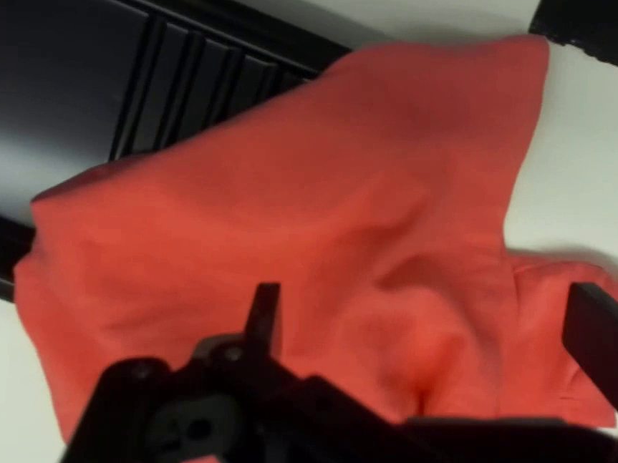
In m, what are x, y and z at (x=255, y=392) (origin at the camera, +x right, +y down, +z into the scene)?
(-0.010, 0.031, 0.099)

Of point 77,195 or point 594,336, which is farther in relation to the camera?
point 77,195

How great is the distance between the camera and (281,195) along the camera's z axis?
0.201 metres

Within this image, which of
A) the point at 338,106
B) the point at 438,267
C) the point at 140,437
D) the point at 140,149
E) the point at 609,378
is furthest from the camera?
the point at 140,149

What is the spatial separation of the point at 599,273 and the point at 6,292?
26.0cm

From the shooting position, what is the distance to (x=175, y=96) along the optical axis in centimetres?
23.2

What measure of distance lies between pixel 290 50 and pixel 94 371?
0.506ft

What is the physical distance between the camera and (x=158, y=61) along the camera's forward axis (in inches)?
8.98

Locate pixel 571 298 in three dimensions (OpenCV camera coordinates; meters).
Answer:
(0.078, 0.020, 0.154)

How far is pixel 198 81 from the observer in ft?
0.752

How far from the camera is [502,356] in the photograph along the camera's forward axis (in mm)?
234

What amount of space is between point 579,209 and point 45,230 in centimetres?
22.6

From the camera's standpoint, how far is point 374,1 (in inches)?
8.55

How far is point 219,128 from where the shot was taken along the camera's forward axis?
0.639ft

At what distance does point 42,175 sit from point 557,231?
0.239m

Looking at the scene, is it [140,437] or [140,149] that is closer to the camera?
[140,437]

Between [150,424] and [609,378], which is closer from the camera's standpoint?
[150,424]

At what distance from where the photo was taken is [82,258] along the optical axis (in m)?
0.201

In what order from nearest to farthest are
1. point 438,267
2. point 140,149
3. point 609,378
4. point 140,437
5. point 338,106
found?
1. point 140,437
2. point 609,378
3. point 338,106
4. point 438,267
5. point 140,149

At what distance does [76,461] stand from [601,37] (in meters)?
0.236

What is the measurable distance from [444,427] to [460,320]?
0.123 m

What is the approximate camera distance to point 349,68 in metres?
0.192

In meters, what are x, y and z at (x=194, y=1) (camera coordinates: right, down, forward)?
(-0.045, -0.090, 0.207)
